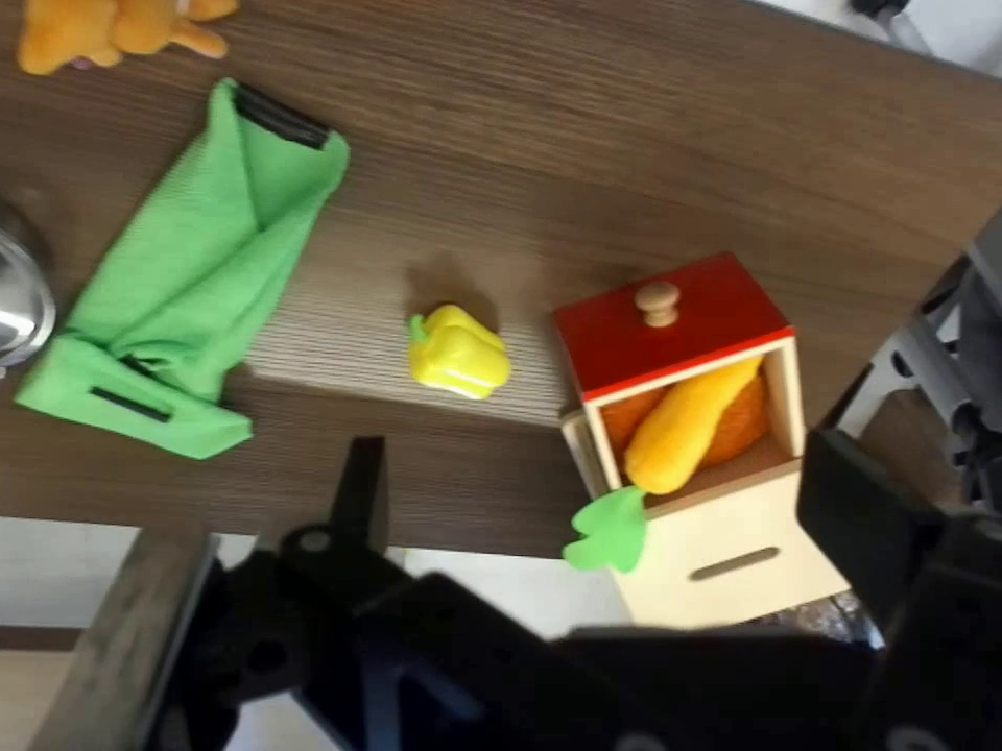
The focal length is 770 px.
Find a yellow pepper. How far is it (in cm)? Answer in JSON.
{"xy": [456, 350], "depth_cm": 45.7}
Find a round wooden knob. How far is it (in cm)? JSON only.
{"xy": [657, 295], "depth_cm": 45.0}
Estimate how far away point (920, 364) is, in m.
0.85
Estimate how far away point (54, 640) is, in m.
0.63
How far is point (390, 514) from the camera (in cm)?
60.9
